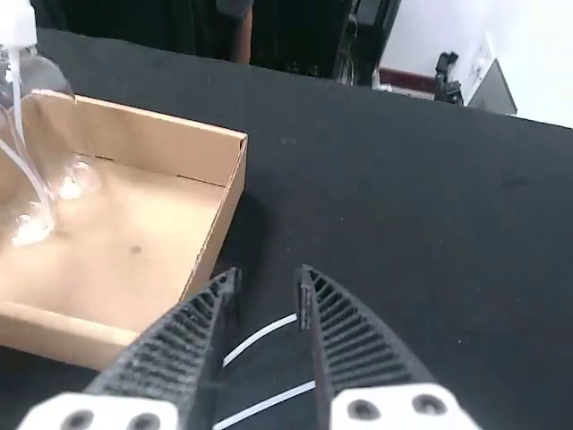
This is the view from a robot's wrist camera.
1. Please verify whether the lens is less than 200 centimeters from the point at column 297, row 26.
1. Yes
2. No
1
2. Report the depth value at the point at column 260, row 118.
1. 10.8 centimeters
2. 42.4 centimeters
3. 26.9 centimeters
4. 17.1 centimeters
2
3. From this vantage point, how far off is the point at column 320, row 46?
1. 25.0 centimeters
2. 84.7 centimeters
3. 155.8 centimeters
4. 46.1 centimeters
3
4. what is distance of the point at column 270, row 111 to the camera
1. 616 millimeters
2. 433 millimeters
2
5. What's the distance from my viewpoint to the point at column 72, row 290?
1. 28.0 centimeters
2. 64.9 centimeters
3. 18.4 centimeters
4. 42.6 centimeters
1
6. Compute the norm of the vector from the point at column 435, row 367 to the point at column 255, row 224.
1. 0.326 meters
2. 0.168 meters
2
